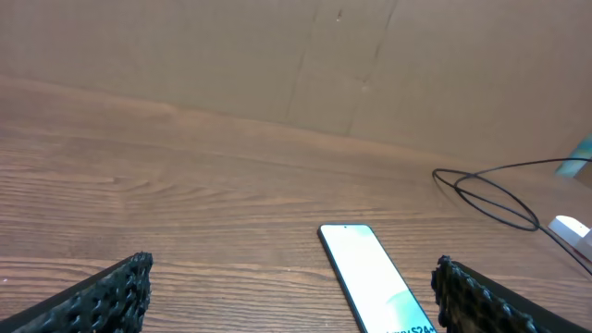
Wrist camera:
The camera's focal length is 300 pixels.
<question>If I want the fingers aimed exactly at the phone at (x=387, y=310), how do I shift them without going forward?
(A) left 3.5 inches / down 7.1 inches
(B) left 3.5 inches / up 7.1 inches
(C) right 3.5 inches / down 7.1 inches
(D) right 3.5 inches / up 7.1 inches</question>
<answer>(C)</answer>
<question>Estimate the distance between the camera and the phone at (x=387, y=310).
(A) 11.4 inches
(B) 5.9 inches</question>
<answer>(A)</answer>
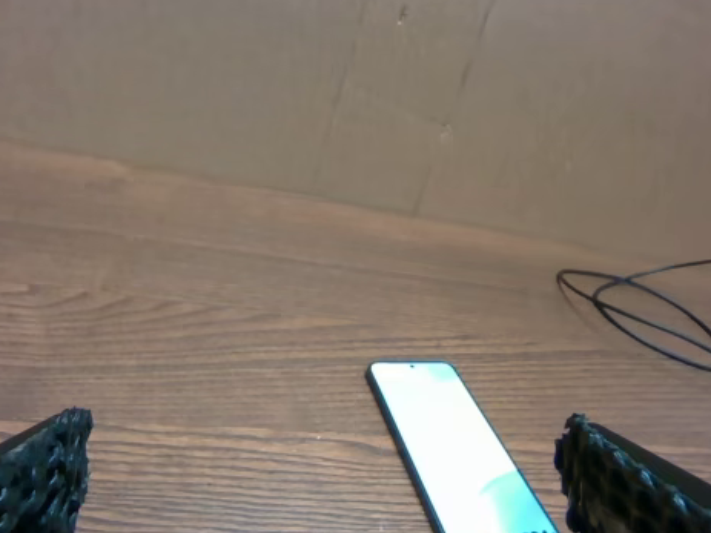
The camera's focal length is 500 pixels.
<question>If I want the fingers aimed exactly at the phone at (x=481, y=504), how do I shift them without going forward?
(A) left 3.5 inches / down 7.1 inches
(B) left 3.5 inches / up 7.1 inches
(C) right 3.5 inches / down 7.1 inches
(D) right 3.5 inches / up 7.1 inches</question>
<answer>(C)</answer>
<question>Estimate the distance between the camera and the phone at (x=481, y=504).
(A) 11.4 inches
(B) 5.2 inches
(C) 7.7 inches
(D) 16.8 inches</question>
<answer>(A)</answer>
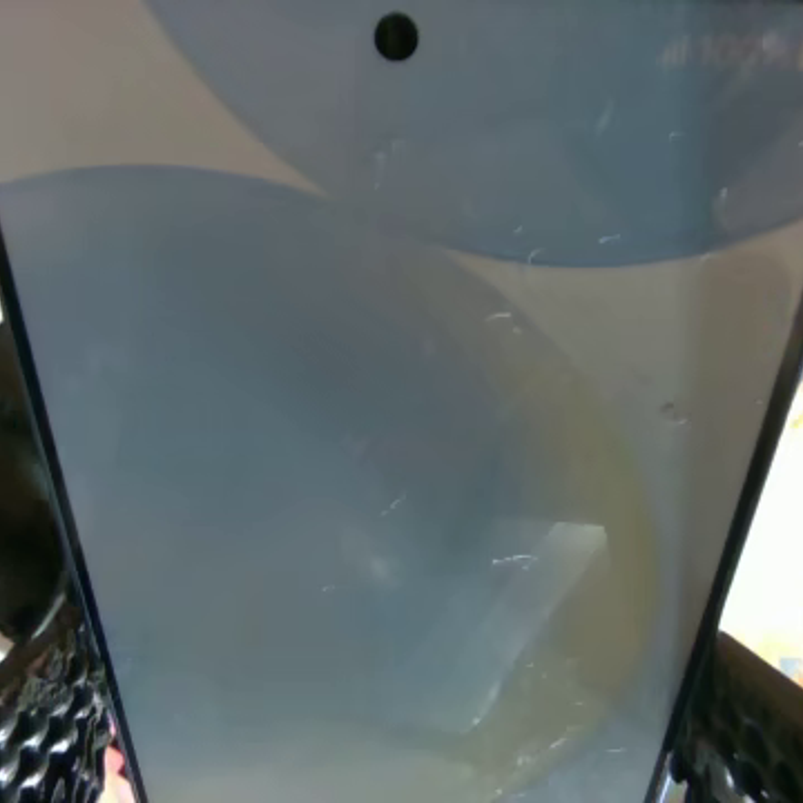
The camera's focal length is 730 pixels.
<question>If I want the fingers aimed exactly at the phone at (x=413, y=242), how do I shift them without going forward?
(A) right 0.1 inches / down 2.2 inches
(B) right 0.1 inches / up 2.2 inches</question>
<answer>(B)</answer>
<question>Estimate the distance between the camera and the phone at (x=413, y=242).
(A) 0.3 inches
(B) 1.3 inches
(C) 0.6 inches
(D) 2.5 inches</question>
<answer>(D)</answer>
